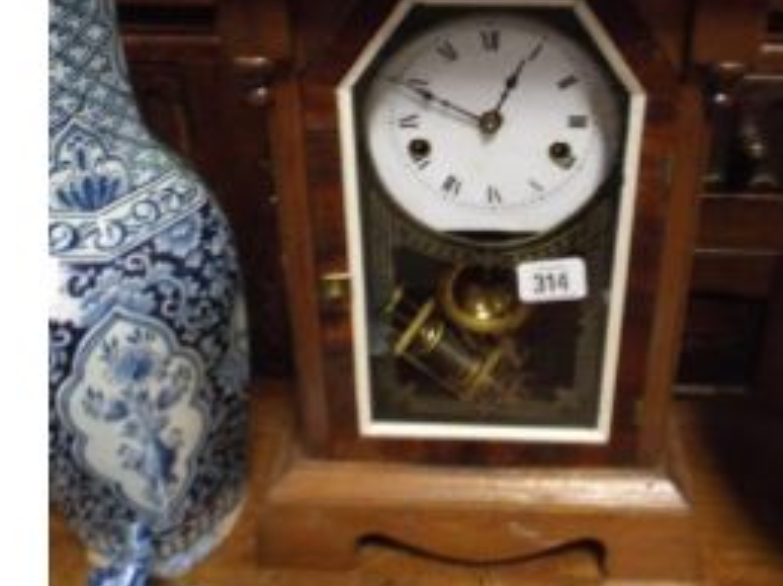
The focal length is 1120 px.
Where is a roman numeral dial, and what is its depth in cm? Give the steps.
Location: (493, 119)
Edge pixels: (362, 122), (623, 119)
Span in pixels = √((623 − 362)² + (122 − 119)²) = 261 px
Real span ≈ 14.5 cm
Depth = focal length × real span / span in pixels = 1120 × 14.5 / 261 = 62.2 cm
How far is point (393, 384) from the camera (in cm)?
69.3
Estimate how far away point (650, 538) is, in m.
0.69
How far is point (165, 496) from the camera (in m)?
0.66
